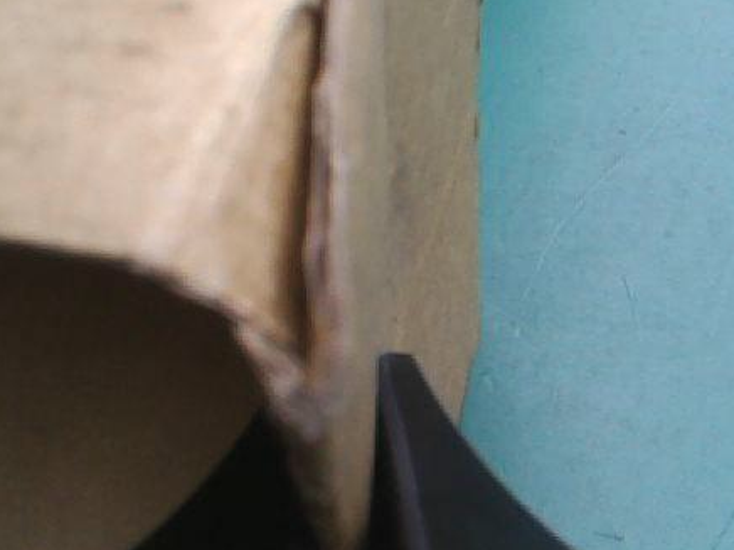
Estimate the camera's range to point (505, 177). 256mm
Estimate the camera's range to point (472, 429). 222mm
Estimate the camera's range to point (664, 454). 215mm
